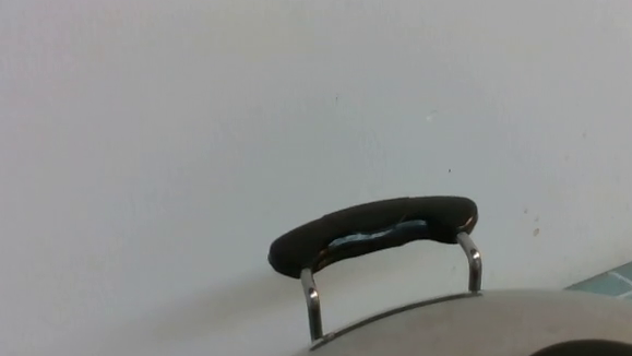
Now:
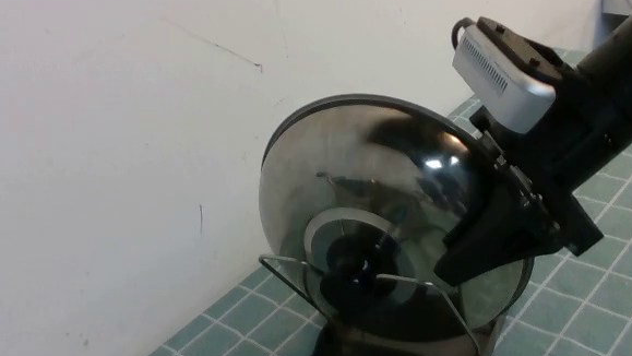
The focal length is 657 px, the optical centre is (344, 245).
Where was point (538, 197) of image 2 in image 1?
moved
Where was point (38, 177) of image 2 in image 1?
[610, 2]
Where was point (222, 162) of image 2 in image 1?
out of view
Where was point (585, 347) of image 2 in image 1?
out of view
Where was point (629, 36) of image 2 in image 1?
moved
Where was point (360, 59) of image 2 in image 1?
out of view
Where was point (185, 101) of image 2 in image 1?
out of view
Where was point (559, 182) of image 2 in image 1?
moved
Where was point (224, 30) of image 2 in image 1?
out of view
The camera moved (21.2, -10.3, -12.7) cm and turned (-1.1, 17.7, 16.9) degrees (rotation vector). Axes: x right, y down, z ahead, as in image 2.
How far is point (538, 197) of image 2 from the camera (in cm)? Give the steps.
In image 1: it moved, so can't triangulate
Depth ≈ 37.5 cm
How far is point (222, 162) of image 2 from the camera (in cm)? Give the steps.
In image 1: out of view, so can't triangulate
Depth ≈ 61.1 cm
